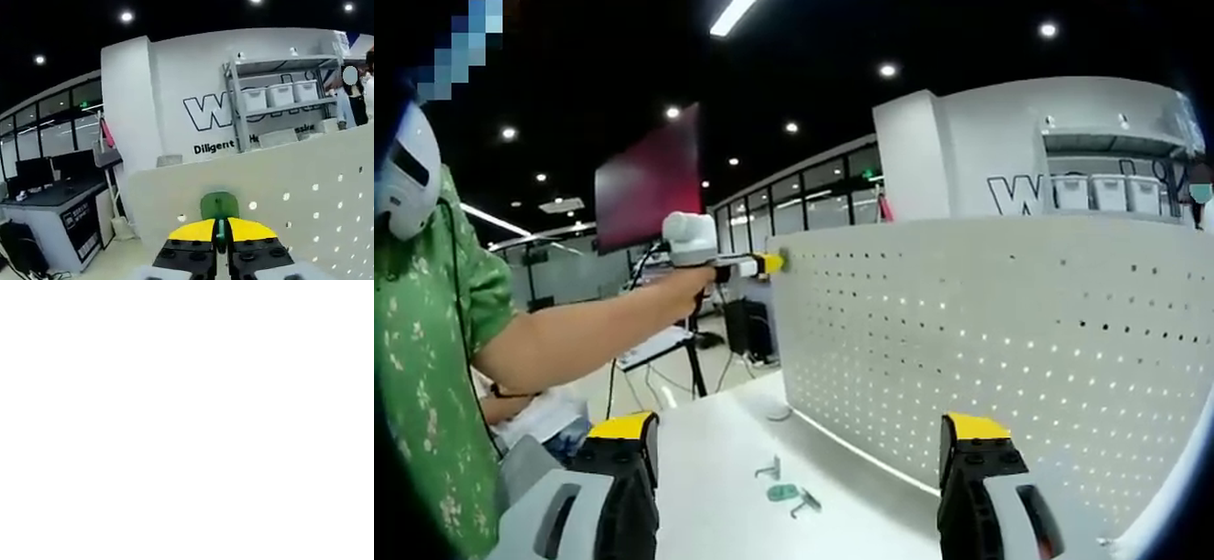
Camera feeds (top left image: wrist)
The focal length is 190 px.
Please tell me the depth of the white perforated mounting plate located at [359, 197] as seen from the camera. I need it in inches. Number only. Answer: 4.6
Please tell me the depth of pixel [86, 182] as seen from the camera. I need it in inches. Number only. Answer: 85.0
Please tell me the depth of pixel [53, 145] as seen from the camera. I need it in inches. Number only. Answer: 128.2
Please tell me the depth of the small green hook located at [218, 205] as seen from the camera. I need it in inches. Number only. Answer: 4.6
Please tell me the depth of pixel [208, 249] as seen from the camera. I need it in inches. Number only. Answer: 3.0
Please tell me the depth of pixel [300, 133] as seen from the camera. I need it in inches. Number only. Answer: 95.8
